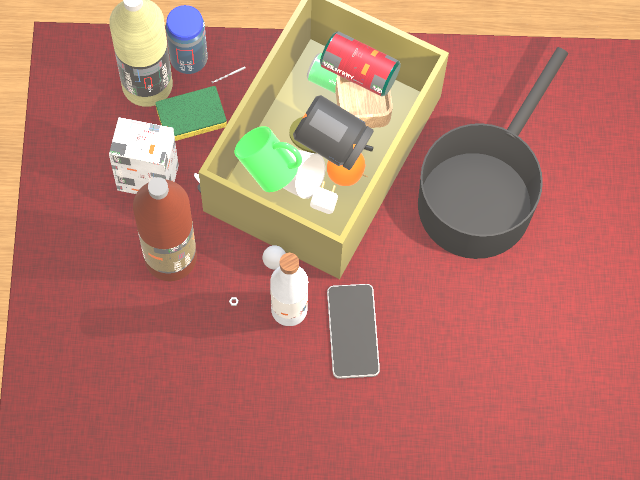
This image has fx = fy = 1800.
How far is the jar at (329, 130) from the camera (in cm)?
291.2
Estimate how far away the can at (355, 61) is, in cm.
299.2
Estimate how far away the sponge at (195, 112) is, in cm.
311.4
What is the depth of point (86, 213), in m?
3.033
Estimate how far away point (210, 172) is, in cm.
287.9
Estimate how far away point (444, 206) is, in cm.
304.3
